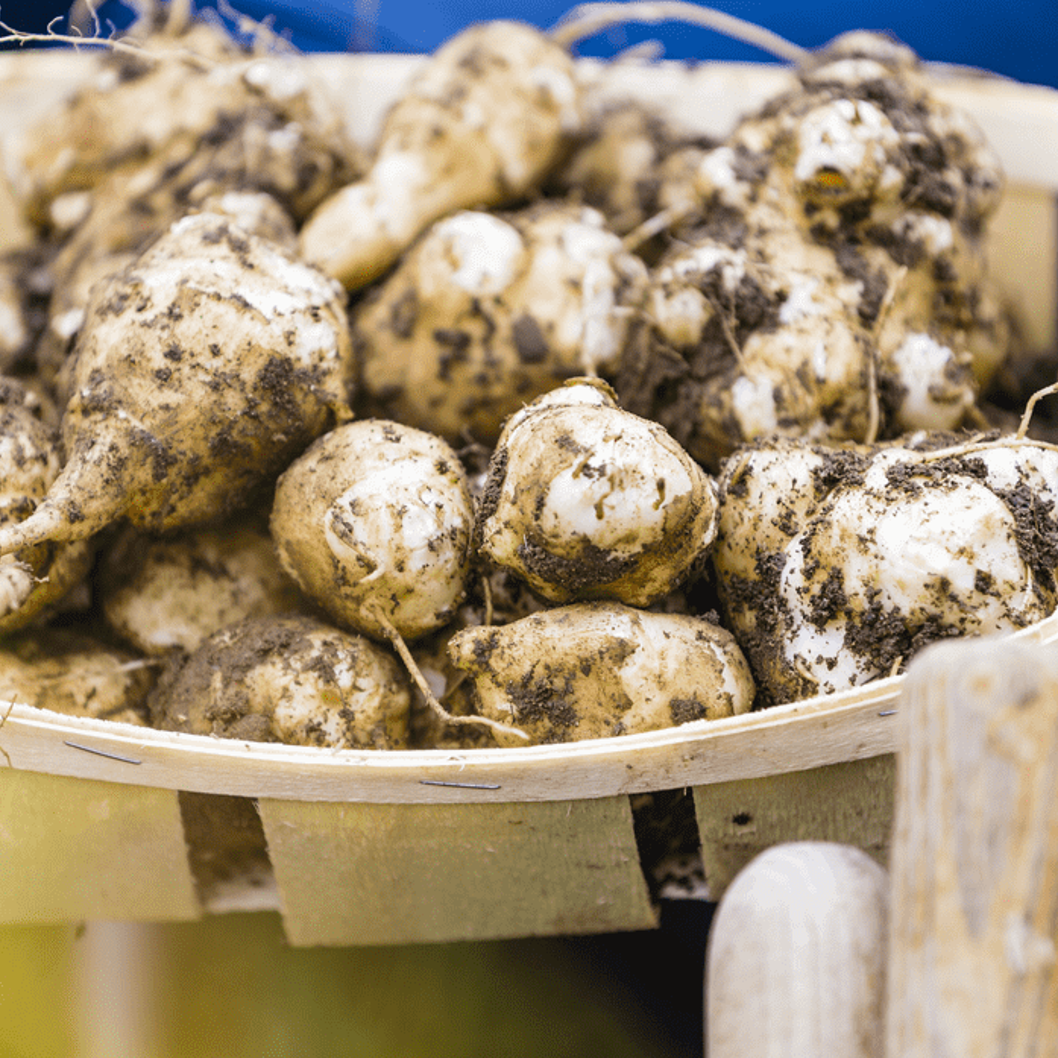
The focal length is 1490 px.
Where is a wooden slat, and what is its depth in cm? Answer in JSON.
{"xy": [454, 870], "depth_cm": 28.7}
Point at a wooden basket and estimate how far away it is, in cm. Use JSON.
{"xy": [319, 815], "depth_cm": 27.6}
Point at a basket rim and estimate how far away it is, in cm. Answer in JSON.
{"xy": [328, 767], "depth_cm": 26.5}
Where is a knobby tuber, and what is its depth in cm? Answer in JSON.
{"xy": [187, 392], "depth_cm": 31.4}
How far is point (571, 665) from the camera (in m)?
0.298
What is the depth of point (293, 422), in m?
0.322
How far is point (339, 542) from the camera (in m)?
0.301
